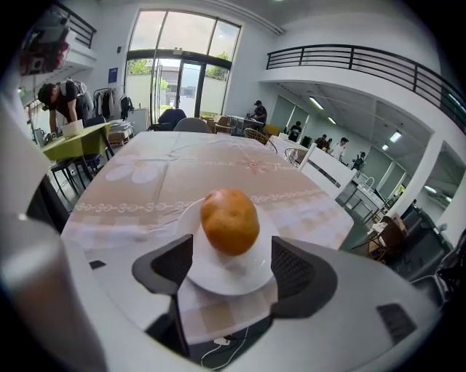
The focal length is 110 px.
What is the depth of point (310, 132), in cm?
522.6
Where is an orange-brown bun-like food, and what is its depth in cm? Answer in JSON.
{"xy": [228, 215], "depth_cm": 10.5}
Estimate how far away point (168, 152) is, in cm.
31.5
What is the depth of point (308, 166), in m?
0.691
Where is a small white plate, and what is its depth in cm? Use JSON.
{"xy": [222, 274], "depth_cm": 10.1}
